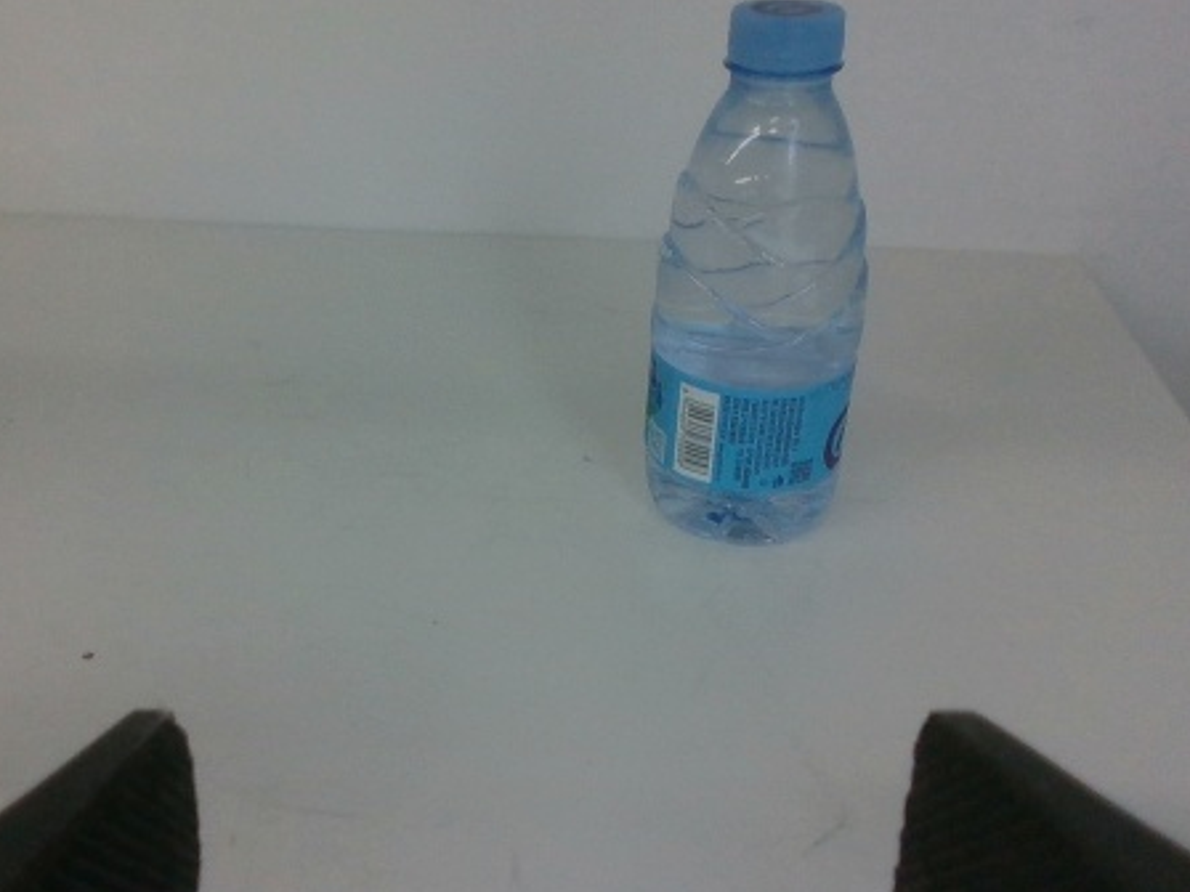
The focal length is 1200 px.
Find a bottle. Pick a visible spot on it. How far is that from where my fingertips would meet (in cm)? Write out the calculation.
Where the fingertips would meet: at (557, 791), depth ≈ 11.9 cm
Bottle: at (761, 258), depth ≈ 33.3 cm
Ahead = object depth - fingertip depth = 33.3 - 11.9 = 21.4 cm
Right of the fingertips ≈ 6.8 cm
Down from the fingertips ≈ -9.0 cm
Distance = √(ahead² + right² + down²) = √(21.4² + 6.8² + (-9.0)²) = 24.2 cm
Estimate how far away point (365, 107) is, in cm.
61.3
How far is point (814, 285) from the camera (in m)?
0.336
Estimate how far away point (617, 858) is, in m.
0.287
